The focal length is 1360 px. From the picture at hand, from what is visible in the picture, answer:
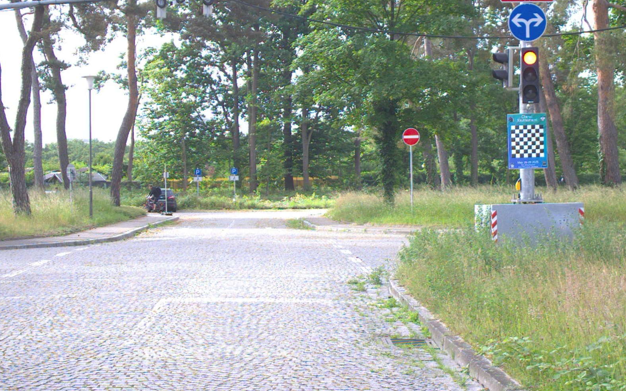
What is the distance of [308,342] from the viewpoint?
13.1 m

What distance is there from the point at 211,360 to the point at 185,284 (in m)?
8.94

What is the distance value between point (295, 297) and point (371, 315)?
7.63 feet

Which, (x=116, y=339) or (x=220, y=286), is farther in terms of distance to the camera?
(x=220, y=286)

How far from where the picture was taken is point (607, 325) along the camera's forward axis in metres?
10.00

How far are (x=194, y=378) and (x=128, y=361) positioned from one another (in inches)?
42.9

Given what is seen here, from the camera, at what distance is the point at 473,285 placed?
16503mm

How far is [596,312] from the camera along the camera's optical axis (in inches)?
399

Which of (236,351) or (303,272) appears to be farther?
(303,272)

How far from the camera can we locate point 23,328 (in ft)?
48.0

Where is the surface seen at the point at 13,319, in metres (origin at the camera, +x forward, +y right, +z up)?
(15.75, -3.47, -1.43)

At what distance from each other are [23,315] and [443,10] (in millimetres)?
37720

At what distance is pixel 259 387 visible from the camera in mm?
10213

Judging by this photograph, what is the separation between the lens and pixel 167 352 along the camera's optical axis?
12.2 m

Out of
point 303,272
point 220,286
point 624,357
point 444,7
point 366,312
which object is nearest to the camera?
point 624,357

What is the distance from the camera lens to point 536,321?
12.1 metres

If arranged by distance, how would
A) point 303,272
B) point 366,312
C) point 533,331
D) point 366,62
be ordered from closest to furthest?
point 533,331
point 366,312
point 303,272
point 366,62

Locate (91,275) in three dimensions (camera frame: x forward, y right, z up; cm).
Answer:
(2273, -370, -133)

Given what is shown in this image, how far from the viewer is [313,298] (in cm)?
1830

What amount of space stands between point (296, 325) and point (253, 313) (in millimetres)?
1207

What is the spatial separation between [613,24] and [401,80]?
7980mm

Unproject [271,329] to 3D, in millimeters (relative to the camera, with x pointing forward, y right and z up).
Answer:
(14258, -437, -1392)

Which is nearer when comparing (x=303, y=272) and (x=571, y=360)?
(x=571, y=360)
